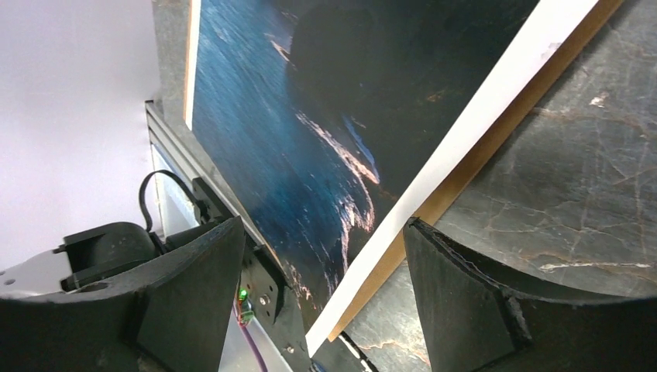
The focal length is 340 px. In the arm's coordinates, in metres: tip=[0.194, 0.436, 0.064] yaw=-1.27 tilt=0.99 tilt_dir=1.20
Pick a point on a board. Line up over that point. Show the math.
Board: at (349, 93)
Where the gripper would land: (395, 198)
Error right in the image ≈ -0.035 m
Error up in the image ≈ 0.053 m
Image right, in the arm's axes = (cos(yaw), sin(yaw)) = (cos(-1.27), sin(-1.27)) = (0.296, -0.955)
Image up, in the arm's axes = (-sin(yaw), cos(yaw)) = (0.955, 0.296)
Move = error right × image right + error up × image up = -0.035 × (0.296, -0.955) + 0.053 × (0.955, 0.296) = (0.040, 0.049) m
Goal = tip + move = (0.194, 0.436) + (0.040, 0.049) = (0.234, 0.485) m
Length of the move = √(0.040² + 0.049²) = 0.063 m
Lined up already (within 0.02 m)? 0.063 ≥ 0.02, so no
